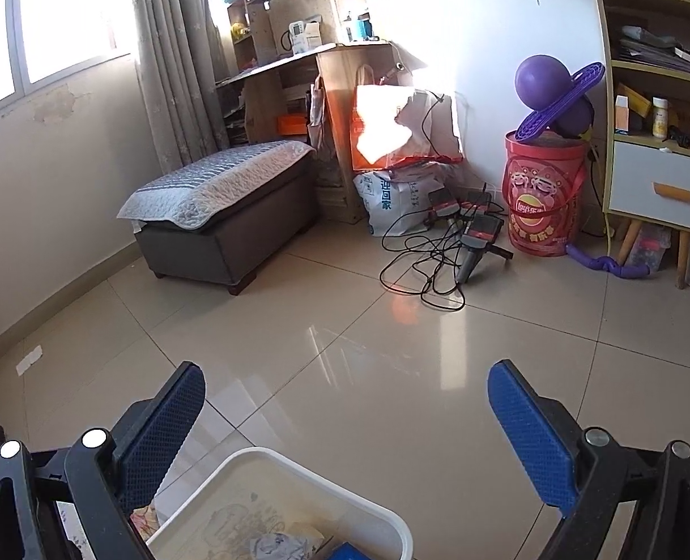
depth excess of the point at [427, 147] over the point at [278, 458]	83.0 cm
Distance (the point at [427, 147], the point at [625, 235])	73.3 cm
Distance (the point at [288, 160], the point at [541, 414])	121.4 cm
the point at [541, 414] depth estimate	7.6 cm
